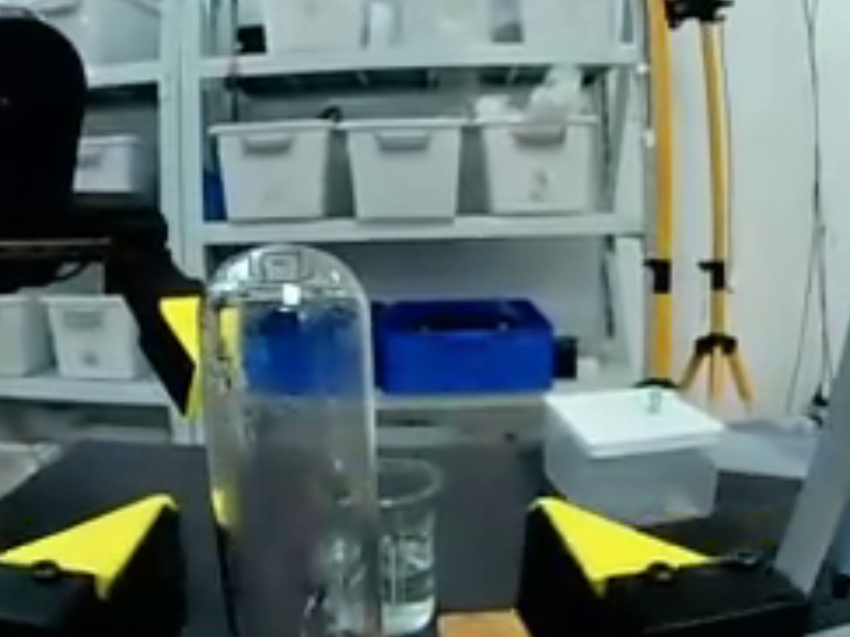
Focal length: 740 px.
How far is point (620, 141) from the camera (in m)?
2.06
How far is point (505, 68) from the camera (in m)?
1.82
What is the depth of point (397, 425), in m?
2.06
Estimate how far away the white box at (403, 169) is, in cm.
172.7
